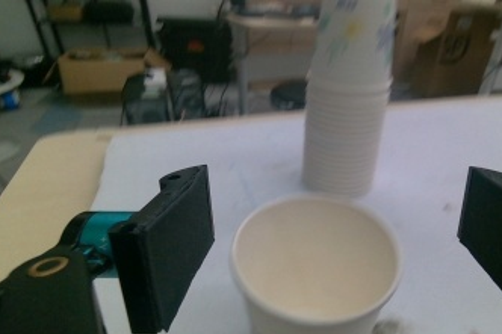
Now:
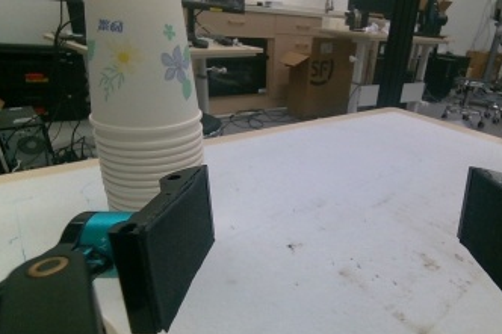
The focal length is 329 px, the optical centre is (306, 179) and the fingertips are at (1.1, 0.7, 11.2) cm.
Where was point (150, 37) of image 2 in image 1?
[373, 15]
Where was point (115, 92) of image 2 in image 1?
[337, 59]
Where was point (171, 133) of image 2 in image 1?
[370, 94]
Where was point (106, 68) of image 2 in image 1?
[335, 39]
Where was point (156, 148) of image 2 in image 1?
[357, 106]
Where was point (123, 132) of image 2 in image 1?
[336, 91]
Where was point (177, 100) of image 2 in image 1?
[380, 67]
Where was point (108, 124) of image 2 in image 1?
[326, 83]
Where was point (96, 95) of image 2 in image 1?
[320, 61]
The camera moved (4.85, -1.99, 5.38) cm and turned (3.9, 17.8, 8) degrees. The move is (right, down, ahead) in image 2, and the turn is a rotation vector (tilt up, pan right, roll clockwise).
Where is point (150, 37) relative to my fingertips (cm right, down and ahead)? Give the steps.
Same point in image 1: (373, 15)
Lens distortion: small
Without the rotation = (373, 15) rotated by (-3.9, -17.8, -8) degrees = (248, 42)
Disparity in x = 248 − 150 = 98 px
Pixels from centre = 248 − 306 = -58 px
Depth = (focal length × move right − pixels from centre × move ahead) ÷ disparity = (329 × 4.85 − (-58) × 5.38) ÷ 98 = (1595.65 − (-312.04)) ÷ 98 = 1907.69 ÷ 98 = 19.5 cm
Right of the camera = (x − centre x) × depth ÷ focal length = (150 − 306) × 19.5 ÷ 329 = -9.2 cm
Down from the camera = (y − centre y) × depth ÷ focal length = (37 − 179) × 19.5 ÷ 329 = -8.4 cm
From the fingertips = (right, down, depth) − fingertips = (-9.2, -8.4, 19.5) − (1.1, 0.7, 11.2) = (-10.3, -9.1, 8.3) cm
Would closing now pinch that exact spot? no
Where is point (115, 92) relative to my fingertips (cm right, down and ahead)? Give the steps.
Same point in image 1: (337, 59)
Lens distortion: small
Without the rotation = (337, 59) rotated by (-3.9, -17.8, -8) degrees = (219, 85)
Disparity in x = 219 − 115 = 104 px
Pixels from centre = 219 − 306 = -87 px
Depth = (focal length × move right − pixels from centre × move ahead) ÷ disparity = (329 × 4.85 − (-87) × 5.38) ÷ 104 = (1595.65 − (-468.06)) ÷ 104 = 2063.71 ÷ 104 = 19.8 cm
Right of the camera = (x − centre x) × depth ÷ focal length = (115 − 306) × 19.8 ÷ 329 = -11.5 cm
Down from the camera = (y − centre y) × depth ÷ focal length = (92 − 179) × 19.8 ÷ 329 = -5.2 cm
From the fingertips = (right, down, depth) − fingertips = (-11.5, -5.2, 19.8) − (1.1, 0.7, 11.2) = (-12.6, -5.9, 8.6) cm
Would closing now pinch that exact spot? no
